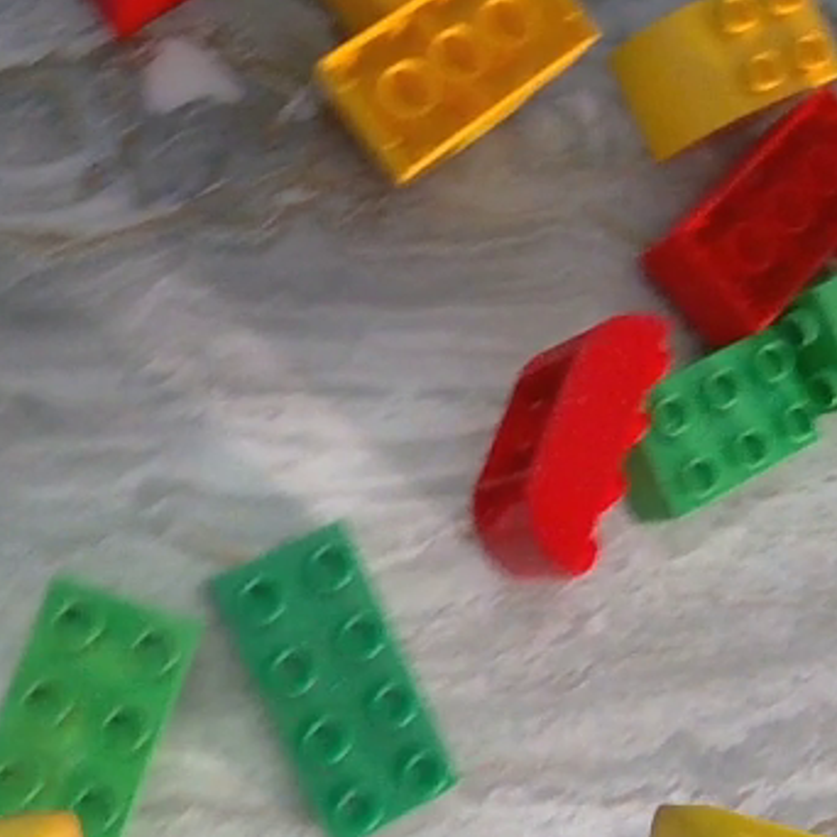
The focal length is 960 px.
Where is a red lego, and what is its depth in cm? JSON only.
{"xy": [573, 422], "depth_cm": 20.8}
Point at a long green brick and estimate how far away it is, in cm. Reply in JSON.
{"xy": [302, 613], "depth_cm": 20.2}
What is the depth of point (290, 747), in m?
0.198
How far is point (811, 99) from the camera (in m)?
0.244
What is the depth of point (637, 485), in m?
0.237
